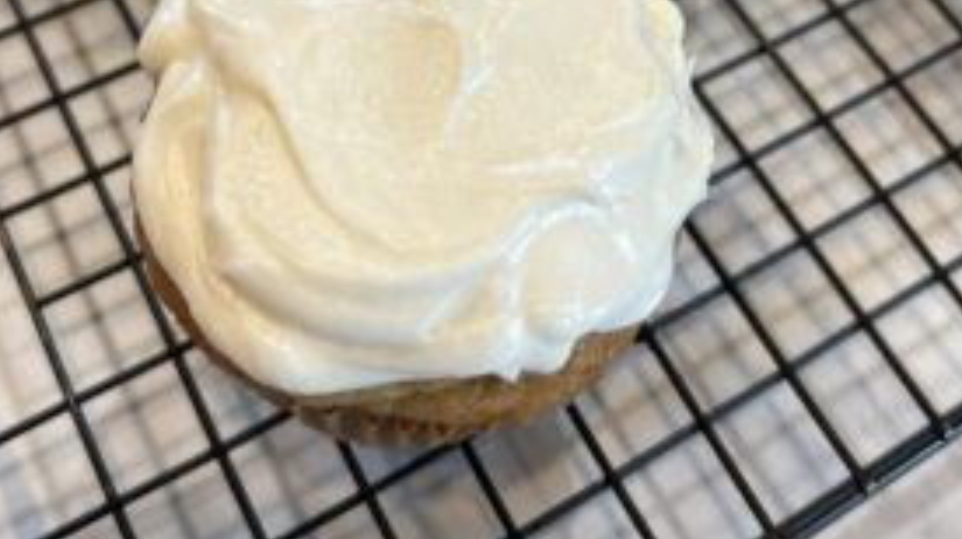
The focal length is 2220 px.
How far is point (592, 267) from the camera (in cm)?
26.5
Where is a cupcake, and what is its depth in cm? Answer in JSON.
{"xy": [414, 159], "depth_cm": 26.8}
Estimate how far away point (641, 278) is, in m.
0.268
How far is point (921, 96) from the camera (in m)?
0.343
